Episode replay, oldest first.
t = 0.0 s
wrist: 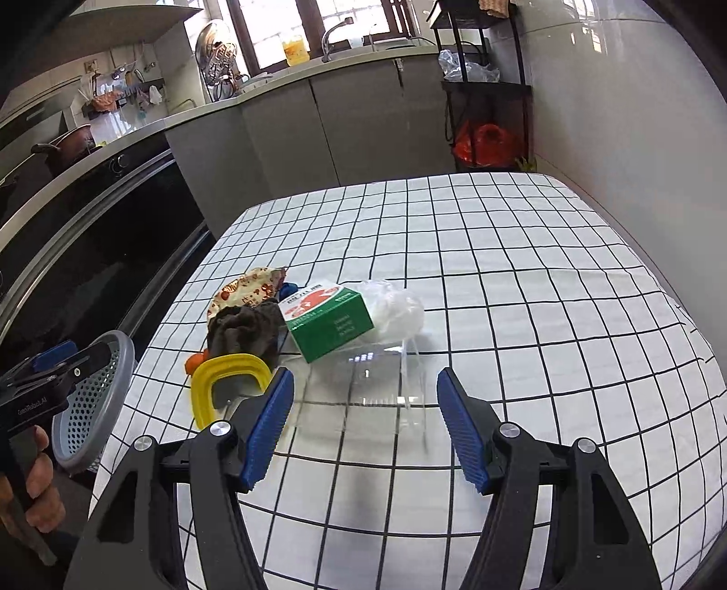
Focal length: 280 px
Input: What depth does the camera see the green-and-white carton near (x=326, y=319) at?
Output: 6.8 inches.
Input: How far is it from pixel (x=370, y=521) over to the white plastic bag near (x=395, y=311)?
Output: 5.7 inches.
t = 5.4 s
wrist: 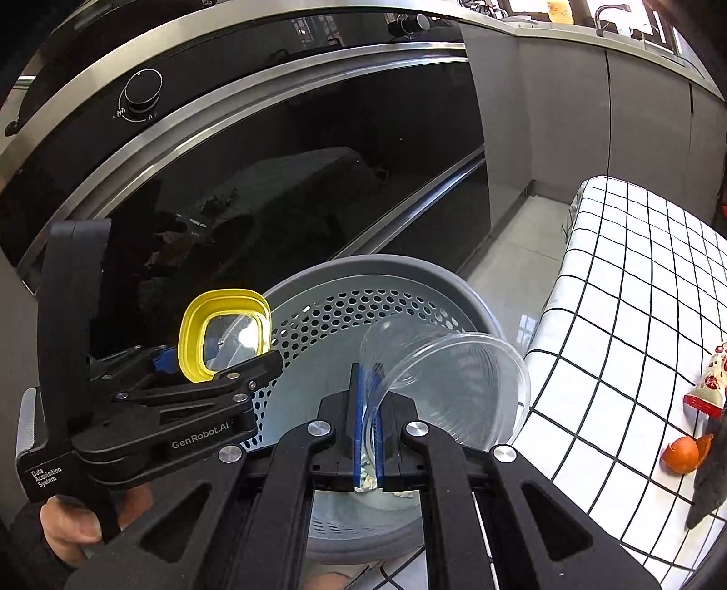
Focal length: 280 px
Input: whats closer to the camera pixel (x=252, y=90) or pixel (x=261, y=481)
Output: Pixel (x=261, y=481).
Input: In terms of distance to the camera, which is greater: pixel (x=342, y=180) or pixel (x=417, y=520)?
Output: Pixel (x=342, y=180).
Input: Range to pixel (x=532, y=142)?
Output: 33.4 inches.
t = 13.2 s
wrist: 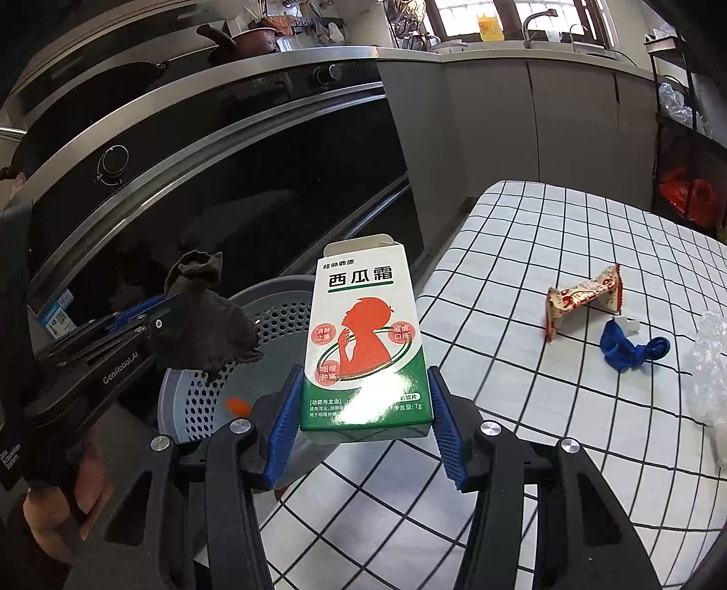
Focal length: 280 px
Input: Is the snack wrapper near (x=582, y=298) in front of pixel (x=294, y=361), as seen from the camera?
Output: Yes.
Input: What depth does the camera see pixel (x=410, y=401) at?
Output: 3.8 inches.
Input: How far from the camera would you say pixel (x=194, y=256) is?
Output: 7.5 inches.
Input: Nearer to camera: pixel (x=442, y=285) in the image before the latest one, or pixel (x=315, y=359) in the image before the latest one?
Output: Pixel (x=442, y=285) in the image before the latest one.
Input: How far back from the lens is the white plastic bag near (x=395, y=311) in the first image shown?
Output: 7.6 inches.
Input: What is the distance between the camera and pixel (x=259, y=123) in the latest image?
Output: 15.1 inches.
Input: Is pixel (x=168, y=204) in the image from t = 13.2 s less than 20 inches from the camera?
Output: Yes.
